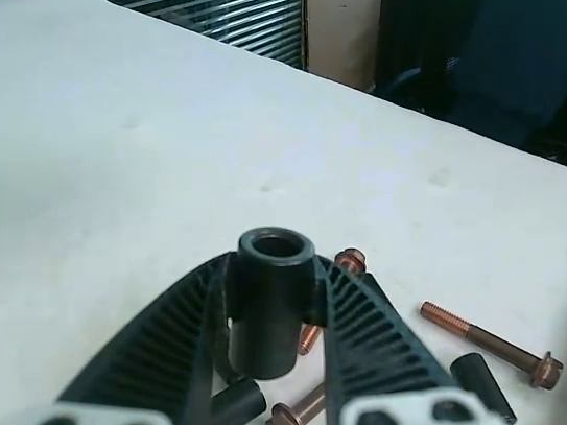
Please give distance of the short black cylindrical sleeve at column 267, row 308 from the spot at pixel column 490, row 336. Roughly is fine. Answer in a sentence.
The straight-line distance between the short black cylindrical sleeve at column 267, row 308 and the spot at pixel column 490, row 336 is 18 centimeters.
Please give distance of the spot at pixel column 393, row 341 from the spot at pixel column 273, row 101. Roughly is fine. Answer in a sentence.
The real-world distance between the spot at pixel column 393, row 341 and the spot at pixel column 273, row 101 is approximately 44 centimeters.
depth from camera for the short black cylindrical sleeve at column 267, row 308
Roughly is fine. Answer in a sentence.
The short black cylindrical sleeve at column 267, row 308 sits 12 centimeters from the camera.
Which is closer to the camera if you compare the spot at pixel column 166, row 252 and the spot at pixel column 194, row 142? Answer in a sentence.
For the spot at pixel column 166, row 252 versus the spot at pixel column 194, row 142, closer to the camera is the spot at pixel column 166, row 252.
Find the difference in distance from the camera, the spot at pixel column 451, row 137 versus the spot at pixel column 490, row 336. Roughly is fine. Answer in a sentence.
The distance from the camera to the spot at pixel column 451, row 137 exceeds that to the spot at pixel column 490, row 336 by 22 centimeters.
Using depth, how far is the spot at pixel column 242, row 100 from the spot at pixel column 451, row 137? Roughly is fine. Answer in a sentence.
The Euclidean distance from the spot at pixel column 242, row 100 to the spot at pixel column 451, row 137 measures 22 centimeters.
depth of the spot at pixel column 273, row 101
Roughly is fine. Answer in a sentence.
The spot at pixel column 273, row 101 lies at roughly 51 centimeters from the camera.
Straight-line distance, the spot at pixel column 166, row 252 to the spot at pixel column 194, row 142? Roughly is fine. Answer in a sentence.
From the spot at pixel column 166, row 252 to the spot at pixel column 194, row 142 it is 15 centimeters.
